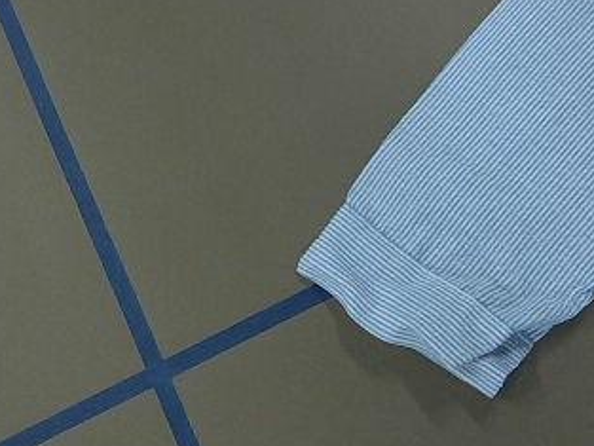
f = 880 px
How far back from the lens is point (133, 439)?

Point (133, 439) sits about 45 centimeters away.

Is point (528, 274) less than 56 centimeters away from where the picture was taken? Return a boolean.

True

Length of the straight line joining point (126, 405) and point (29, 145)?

Approximately 15 centimeters.

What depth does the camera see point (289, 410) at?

Maybe 44 centimeters.

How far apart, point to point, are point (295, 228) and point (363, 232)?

Just about 4 centimeters.

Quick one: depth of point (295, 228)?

The depth is 46 centimeters.

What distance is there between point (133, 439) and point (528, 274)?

Around 21 centimeters, point to point.

